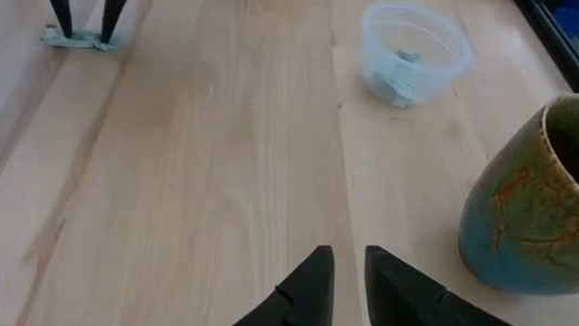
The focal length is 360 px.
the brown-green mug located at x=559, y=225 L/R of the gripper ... right
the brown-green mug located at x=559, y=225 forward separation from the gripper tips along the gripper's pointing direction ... 6 cm
